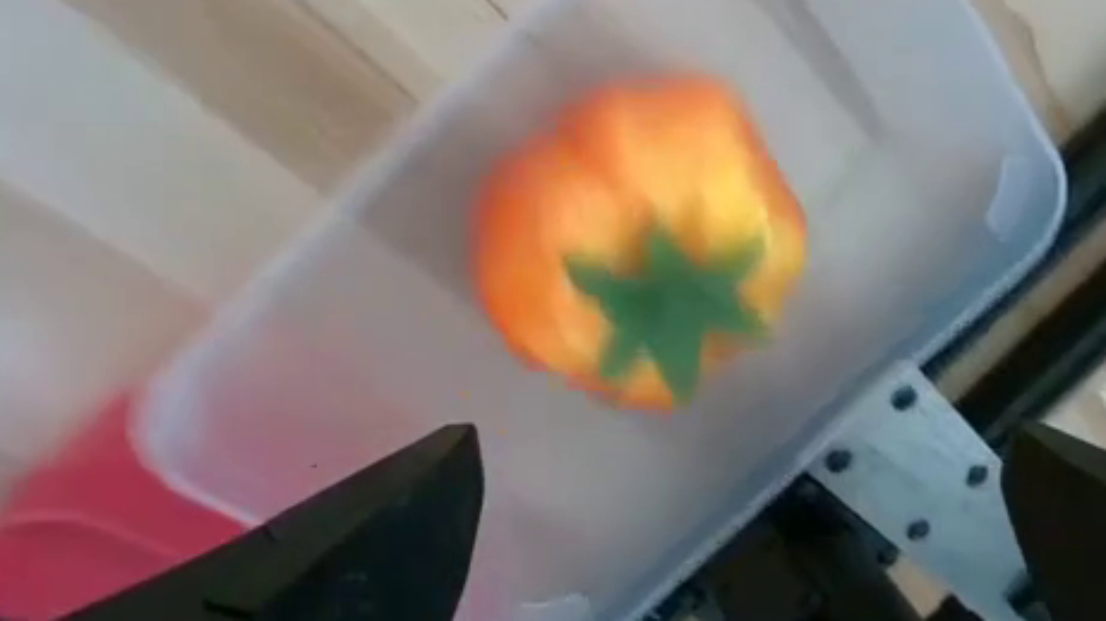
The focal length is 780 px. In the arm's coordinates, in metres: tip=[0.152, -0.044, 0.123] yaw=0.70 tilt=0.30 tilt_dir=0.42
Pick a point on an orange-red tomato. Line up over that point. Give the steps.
Orange-red tomato: at (639, 216)
Spot straight below the gripper: (629, 281)
Gap right in the picture ~ 0.002 m
Gap up in the picture ~ 0.014 m
Picture right, in the arm's axes = (cos(yaw), sin(yaw)) = (cos(0.70), sin(0.70)) = (0.765, 0.644)
Picture up, in the arm's axes = (-sin(yaw), cos(yaw)) = (-0.644, 0.765)
Move = gap right * picture right + gap up * picture up = 0.002 * (0.765, 0.644) + 0.014 * (-0.644, 0.765) = (-0.007, 0.012) m
New position = tip + move = (0.152, -0.044) + (-0.007, 0.012) = (0.145, -0.032) m
Length of the move = sqrt((-0.007)**2 + 0.012**2) = 0.014 m
Lined up already (within 0.02 m)? 0.014 < 0.02, so yes
